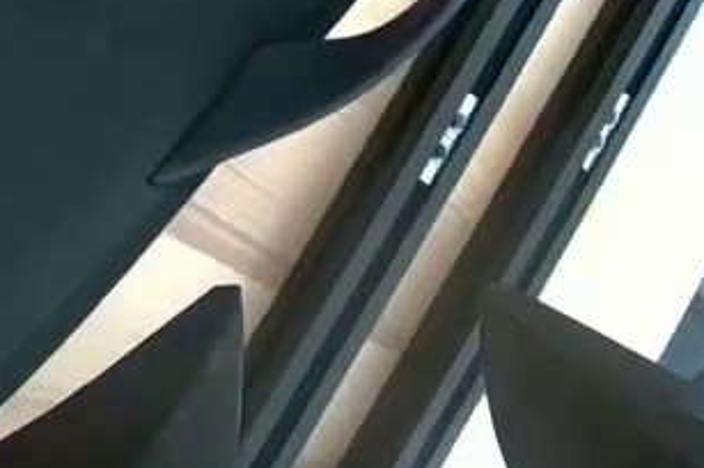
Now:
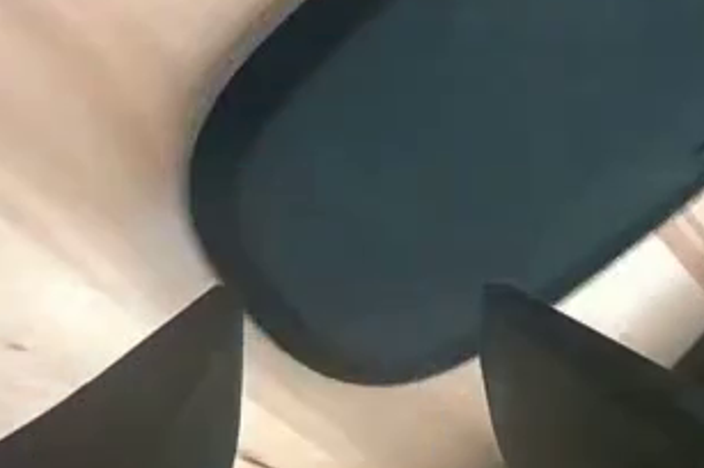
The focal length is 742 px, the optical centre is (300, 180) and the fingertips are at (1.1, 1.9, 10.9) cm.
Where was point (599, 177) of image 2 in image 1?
[63, 217]
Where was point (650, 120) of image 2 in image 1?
[97, 152]
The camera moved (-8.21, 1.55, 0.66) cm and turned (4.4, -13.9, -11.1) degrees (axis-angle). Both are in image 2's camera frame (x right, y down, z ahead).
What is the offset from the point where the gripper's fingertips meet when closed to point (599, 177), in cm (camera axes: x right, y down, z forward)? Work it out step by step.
Same point in image 1: (63, 217)
Lens distortion: small
Corrected for the turn = (63, 217) rotated by (-4.4, 13.9, 11.1) degrees = (241, 244)
Parallax in x = 241 − 599 = -358 px
Pixels from centre = 241 − 300 = -59 px
Depth = (focal length × move right − pixels from centre × move ahead) / parallax = (742 × (-8.21) − (-59) × 0.66) / (-358) = (-6091.82 − (-38.94)) / (-358) = -6052.88 / (-358) = 16.9 cm
Right of the camera = (x − centre x) × depth / focal length = (599 − 300) × 16.9 / 742 = 6.8 cm
Down from the camera = (y − centre y) × depth / focal length = (177 − 180) × 16.9 / 742 = -0.1 cm
Offset = (right, down, depth) − fingertips = (6.8, -0.1, 16.9) − (1.1, 1.9, 10.9) = (5.7, -2.0, 6.0) cm
Between the fingers? no
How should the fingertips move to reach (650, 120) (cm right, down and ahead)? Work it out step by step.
Same point in image 1: (97, 152)
Lens distortion: small
Corrected for the turn = (97, 152) rotated by (-4.4, 13.9, 11.1) degrees = (284, 189)
Parallax in x = 284 − 650 = -366 px
Pixels from centre = 284 − 300 = -16 px
Depth = (focal length × move right − pixels from centre × move ahead) / parallax = (742 × (-8.21) − (-16) × 0.66) / (-366) = (-6091.82 − (-10.56)) / (-366) = -6081.26 / (-366) = 16.6 cm
Right of the camera = (x − centre x) × depth / focal length = (650 − 300) × 16.6 / 742 = 7.8 cm
Down from the camera = (y − centre y) × depth / focal length = (120 − 180) × 16.6 / 742 = -1.3 cm
Offset = (right, down, depth) − fingertips = (7.8, -1.3, 16.6) − (1.1, 1.9, 10.9) = (6.7, -3.2, 5.7) cm
Between the fingers? no
